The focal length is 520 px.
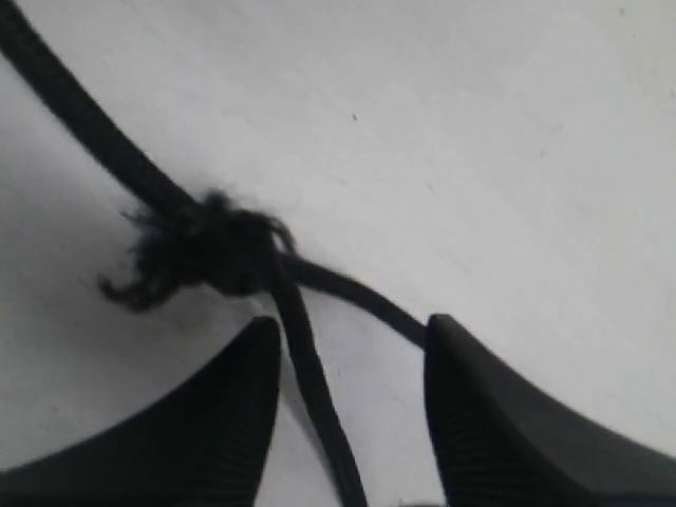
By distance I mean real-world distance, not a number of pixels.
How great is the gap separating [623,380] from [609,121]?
0.364 feet

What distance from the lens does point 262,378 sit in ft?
0.320

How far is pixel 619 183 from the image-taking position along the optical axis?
0.218 m

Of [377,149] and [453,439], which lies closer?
[453,439]

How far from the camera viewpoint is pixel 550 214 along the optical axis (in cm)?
20.4

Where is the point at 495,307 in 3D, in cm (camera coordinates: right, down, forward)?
(6.0, 2.9, 19.7)

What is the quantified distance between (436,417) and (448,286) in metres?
0.084

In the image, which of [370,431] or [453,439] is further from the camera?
[370,431]

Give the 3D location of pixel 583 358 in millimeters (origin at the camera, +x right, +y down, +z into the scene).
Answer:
(102, 53, 217)

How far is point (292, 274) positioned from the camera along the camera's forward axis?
6.42 inches

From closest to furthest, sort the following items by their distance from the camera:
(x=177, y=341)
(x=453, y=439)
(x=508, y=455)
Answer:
(x=508, y=455) → (x=453, y=439) → (x=177, y=341)

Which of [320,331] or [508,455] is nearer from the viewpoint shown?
[508,455]

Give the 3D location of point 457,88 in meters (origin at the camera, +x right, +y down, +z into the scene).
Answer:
(0.042, -0.050, 0.183)

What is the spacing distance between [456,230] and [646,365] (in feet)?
0.396

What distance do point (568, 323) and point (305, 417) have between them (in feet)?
0.378

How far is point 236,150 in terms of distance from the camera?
154mm

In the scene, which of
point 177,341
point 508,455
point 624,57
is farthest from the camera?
point 624,57

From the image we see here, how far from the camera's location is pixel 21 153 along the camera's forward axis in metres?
0.132

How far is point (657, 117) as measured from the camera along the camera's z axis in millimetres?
224

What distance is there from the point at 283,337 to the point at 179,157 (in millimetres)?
63

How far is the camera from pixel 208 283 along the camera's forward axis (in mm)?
152

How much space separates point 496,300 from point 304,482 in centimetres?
9.4

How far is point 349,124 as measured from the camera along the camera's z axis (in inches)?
6.59
